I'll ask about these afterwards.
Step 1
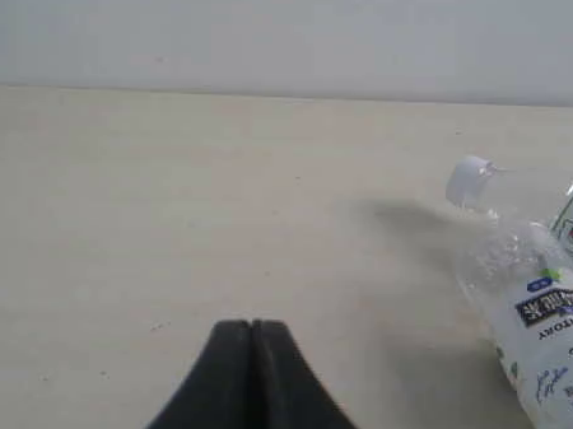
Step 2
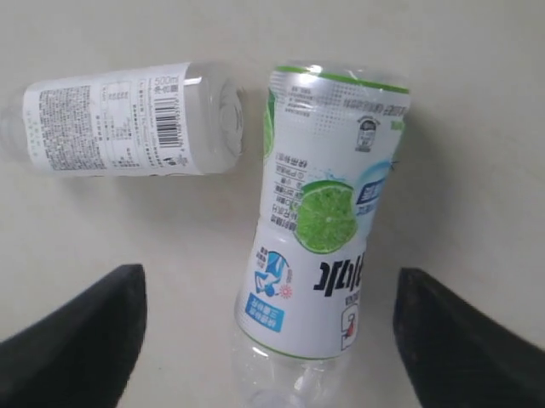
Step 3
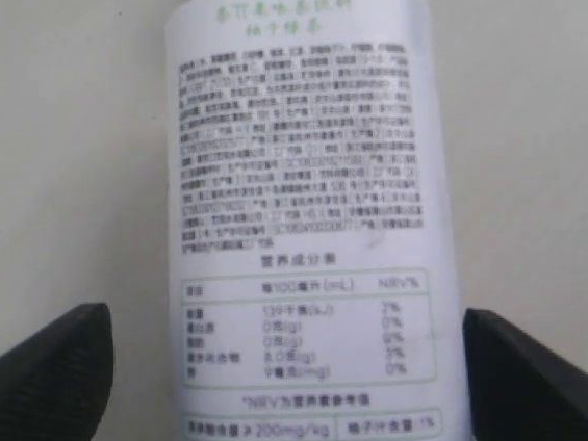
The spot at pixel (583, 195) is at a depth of 16 cm.
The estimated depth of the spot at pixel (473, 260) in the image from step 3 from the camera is 16 cm.
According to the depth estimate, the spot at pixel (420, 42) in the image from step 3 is 11 cm from the camera.
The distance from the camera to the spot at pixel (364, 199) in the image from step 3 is 9 cm.
